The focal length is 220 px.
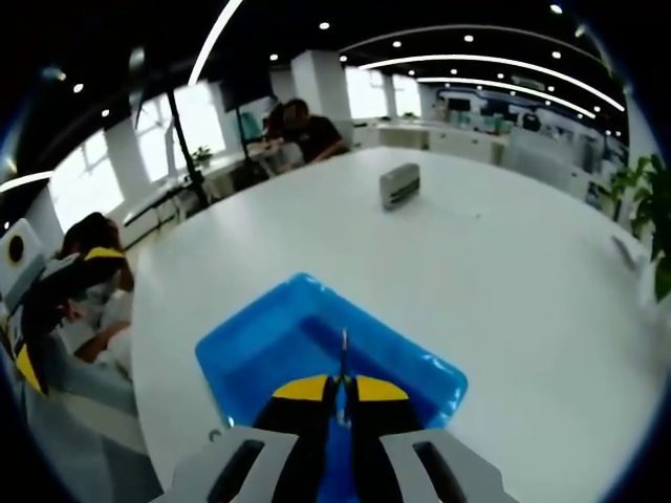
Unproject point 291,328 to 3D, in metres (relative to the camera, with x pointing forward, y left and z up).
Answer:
(0.212, 0.046, -0.059)

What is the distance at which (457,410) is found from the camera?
132 millimetres

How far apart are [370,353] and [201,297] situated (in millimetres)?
253

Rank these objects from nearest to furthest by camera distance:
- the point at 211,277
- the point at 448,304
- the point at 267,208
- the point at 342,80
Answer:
the point at 448,304 → the point at 211,277 → the point at 267,208 → the point at 342,80

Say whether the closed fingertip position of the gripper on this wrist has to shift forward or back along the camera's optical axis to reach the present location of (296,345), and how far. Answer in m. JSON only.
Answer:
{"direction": "forward", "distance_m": 0.075}

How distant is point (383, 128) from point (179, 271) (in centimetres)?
307.0

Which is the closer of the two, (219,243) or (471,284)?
(471,284)

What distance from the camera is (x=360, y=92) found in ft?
12.61

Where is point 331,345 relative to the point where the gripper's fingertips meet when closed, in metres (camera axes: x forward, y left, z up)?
(0.070, 0.010, -0.008)

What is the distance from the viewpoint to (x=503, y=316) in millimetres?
188

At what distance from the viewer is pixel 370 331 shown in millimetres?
154

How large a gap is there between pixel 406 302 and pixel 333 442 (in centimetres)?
15.7

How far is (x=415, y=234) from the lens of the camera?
33.0 centimetres

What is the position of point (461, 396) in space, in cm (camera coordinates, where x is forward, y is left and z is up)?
(9.8, -7.0, -7.3)

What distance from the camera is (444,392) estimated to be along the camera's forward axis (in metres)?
0.11

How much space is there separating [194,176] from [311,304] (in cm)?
84.7

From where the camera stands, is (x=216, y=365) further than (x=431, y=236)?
No

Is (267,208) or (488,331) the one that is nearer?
(488,331)

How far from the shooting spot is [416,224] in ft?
1.16

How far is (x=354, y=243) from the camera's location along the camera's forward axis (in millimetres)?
330

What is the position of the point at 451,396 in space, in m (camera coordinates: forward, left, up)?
(0.102, -0.066, -0.074)

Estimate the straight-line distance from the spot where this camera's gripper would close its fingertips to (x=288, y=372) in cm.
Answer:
7.7

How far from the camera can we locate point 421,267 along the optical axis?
0.27m

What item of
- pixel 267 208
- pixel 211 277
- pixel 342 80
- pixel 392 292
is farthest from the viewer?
pixel 342 80

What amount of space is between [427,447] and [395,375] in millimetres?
113

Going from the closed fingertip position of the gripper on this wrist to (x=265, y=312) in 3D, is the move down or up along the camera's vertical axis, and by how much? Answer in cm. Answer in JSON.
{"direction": "up", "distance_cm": 2.3}

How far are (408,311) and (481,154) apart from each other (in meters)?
2.39
